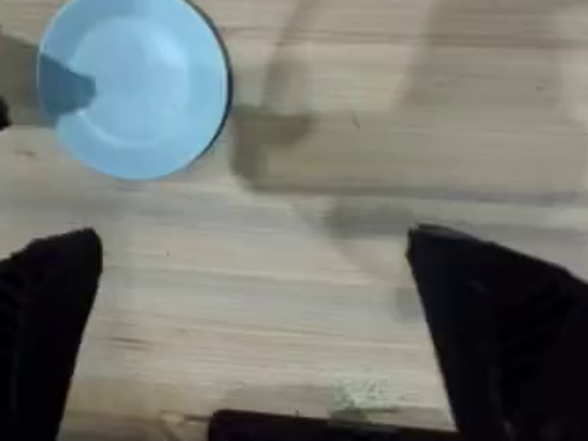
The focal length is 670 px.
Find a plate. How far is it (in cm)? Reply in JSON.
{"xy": [135, 72], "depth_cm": 39.2}
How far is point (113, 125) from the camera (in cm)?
40.2
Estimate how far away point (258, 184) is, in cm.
40.6
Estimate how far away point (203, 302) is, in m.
0.432
